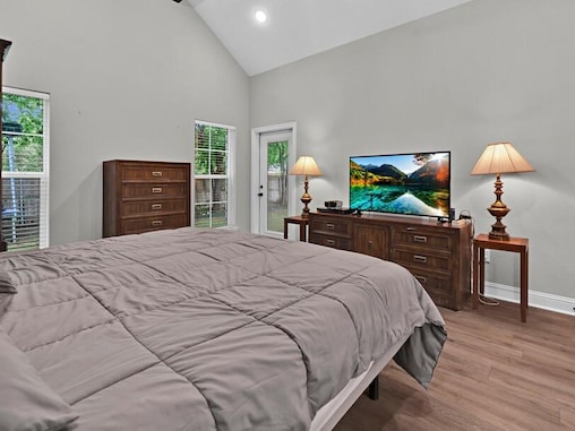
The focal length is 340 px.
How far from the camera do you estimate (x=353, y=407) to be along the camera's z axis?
5.61 ft

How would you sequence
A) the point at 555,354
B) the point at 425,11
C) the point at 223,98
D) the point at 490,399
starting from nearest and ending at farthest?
the point at 490,399 → the point at 555,354 → the point at 425,11 → the point at 223,98

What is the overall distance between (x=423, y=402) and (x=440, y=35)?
3.49 meters

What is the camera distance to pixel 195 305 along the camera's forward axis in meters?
1.20

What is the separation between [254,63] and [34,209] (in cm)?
355

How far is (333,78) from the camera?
4466mm

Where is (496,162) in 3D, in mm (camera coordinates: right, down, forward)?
(1802, -460, 2905)

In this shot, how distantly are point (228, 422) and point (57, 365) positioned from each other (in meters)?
0.43

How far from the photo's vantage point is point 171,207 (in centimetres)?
406

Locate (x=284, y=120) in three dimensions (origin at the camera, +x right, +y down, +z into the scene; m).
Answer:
(-0.04, -1.42, 5.05)

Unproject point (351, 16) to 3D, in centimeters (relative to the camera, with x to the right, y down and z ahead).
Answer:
(75, -234, 397)

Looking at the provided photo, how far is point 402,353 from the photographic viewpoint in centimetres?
180

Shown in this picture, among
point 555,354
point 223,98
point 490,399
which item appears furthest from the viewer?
point 223,98

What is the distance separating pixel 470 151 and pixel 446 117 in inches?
17.4

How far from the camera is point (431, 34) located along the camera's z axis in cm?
360

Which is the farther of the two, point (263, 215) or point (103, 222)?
point (263, 215)

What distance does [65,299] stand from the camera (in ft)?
4.10

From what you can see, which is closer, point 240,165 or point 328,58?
point 328,58

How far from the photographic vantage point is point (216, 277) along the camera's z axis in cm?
152

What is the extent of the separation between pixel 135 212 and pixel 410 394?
126 inches

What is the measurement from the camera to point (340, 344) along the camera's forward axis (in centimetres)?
116

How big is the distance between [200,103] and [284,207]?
1.96 meters

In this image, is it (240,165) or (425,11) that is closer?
(425,11)
